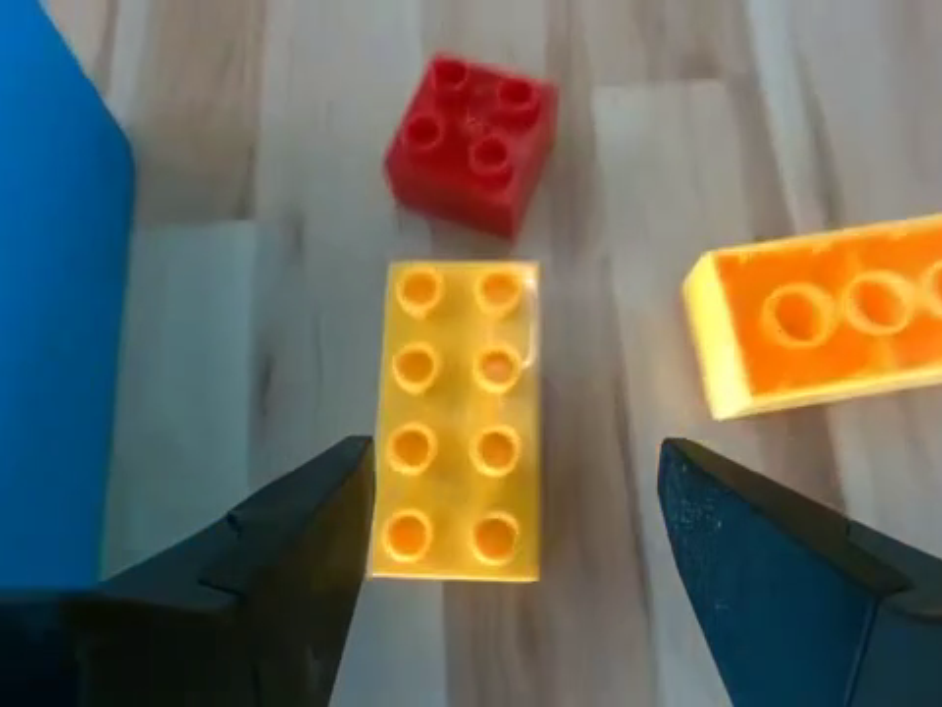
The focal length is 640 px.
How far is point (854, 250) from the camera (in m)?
0.13
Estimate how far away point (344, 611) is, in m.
0.09
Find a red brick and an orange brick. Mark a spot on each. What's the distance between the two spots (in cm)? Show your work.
Red brick: at (471, 134), depth ≈ 14.1 cm
Orange brick: at (878, 336), depth ≈ 12.2 cm
Difference across the image ≈ 9.1 cm
Depth difference = 14.1 - 12.2 = 1.9 cm
Straight-line distance = √(difference across the image² + depth difference²) = √(9.1² + 1.9²) = 9.3 cm
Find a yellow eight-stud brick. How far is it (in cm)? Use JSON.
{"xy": [458, 425], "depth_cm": 12.3}
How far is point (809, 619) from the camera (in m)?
0.07
